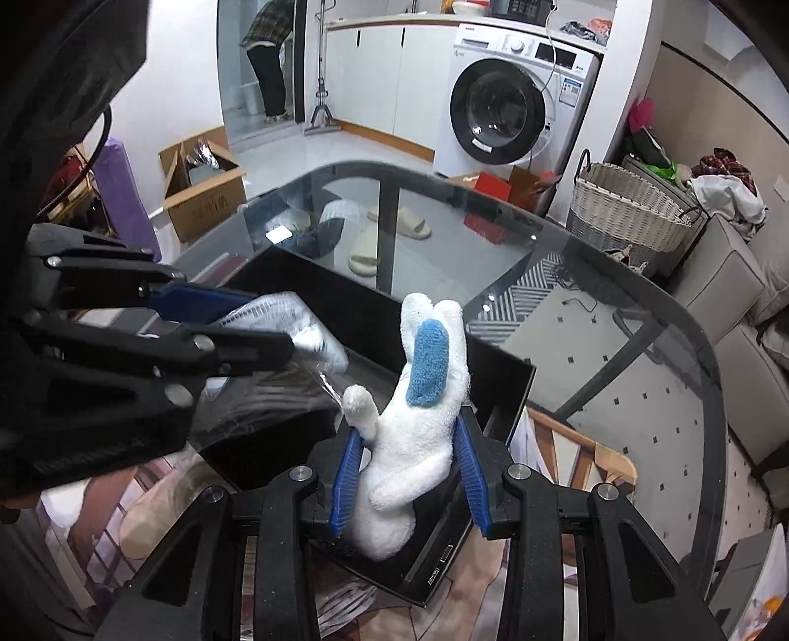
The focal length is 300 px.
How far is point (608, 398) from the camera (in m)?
0.237
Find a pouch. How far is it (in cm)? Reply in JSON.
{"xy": [291, 316], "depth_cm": 13.6}
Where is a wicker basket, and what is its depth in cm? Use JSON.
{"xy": [622, 207], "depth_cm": 64.7}
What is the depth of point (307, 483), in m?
0.074
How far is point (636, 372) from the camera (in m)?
0.260
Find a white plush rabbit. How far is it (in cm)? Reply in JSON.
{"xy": [419, 419], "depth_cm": 10.8}
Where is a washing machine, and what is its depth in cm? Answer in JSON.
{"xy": [508, 104], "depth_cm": 90.0}
